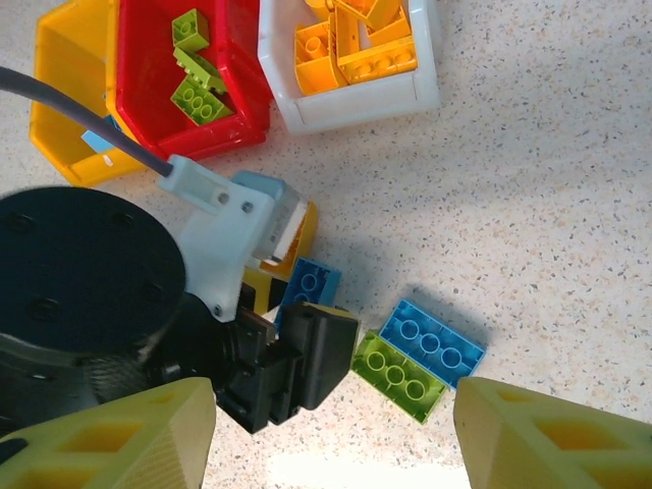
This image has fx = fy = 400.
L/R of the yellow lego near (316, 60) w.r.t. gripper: Left.
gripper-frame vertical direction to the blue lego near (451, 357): Down.
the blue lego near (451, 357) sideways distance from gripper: 0.078 metres to the right.
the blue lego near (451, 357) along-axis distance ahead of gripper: 0.132 metres.
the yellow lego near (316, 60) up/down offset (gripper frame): 0.067 metres up.
